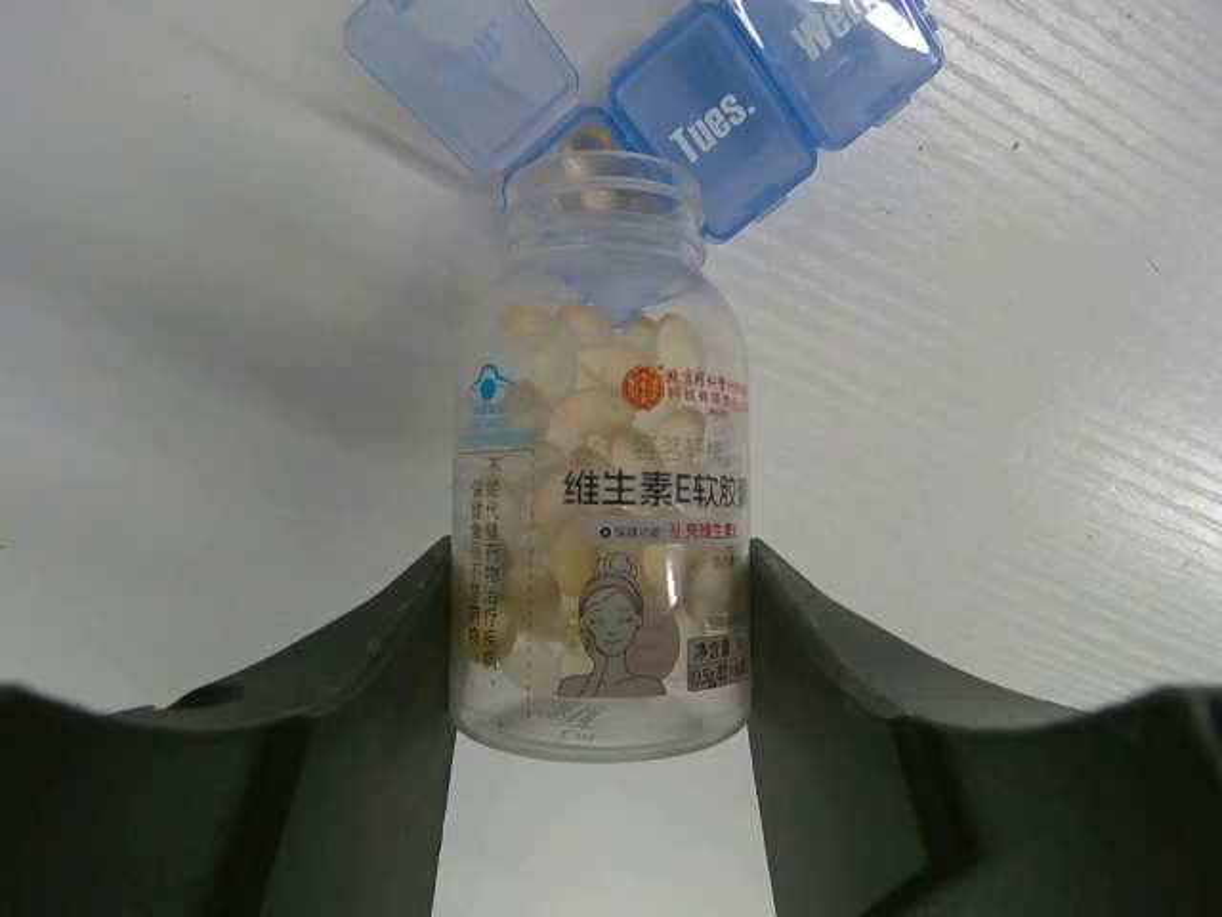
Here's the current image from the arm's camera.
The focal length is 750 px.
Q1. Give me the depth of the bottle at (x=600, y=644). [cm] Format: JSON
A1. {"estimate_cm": 10.4}

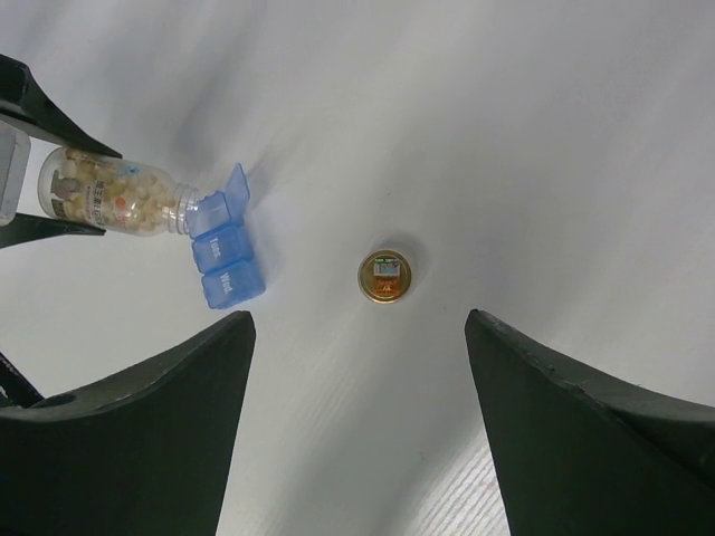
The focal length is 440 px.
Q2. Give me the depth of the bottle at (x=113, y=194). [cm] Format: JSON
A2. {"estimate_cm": 28.6}

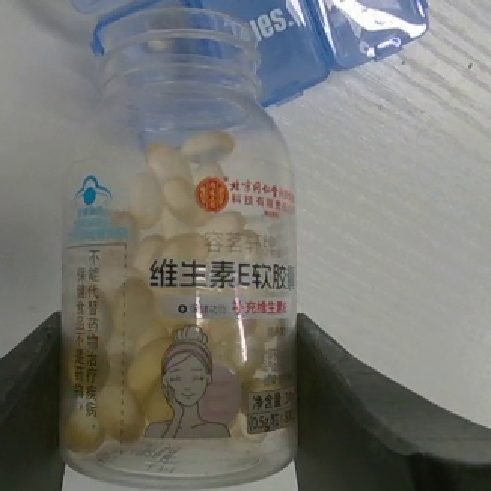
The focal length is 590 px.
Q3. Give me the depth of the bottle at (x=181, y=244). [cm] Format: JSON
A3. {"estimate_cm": 10.7}

